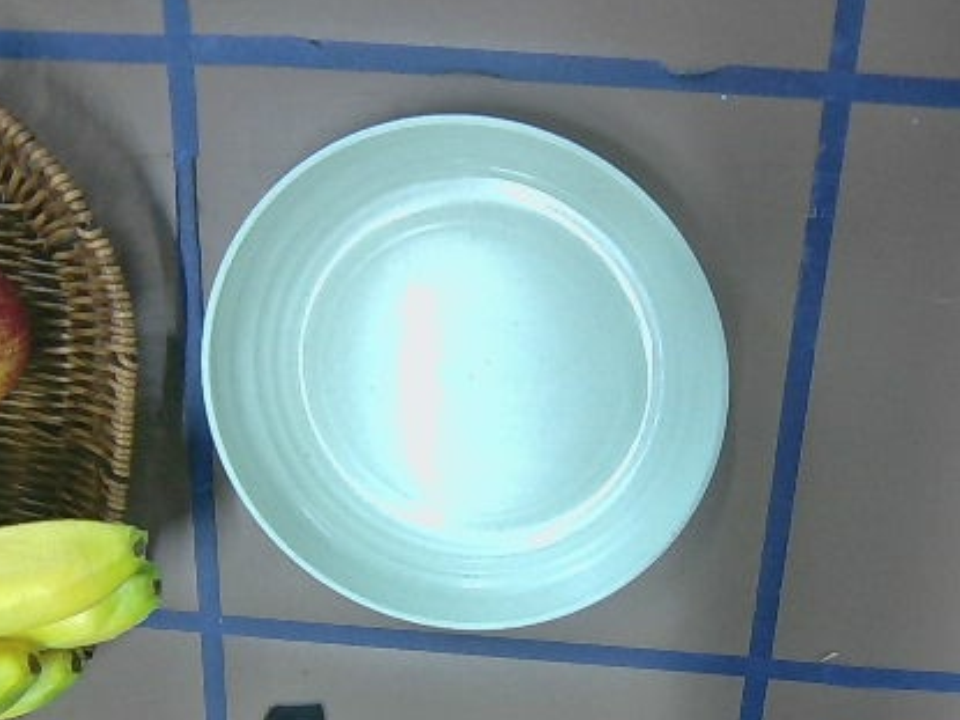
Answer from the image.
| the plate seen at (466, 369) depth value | 42.0cm |
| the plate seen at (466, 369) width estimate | 19.7cm |
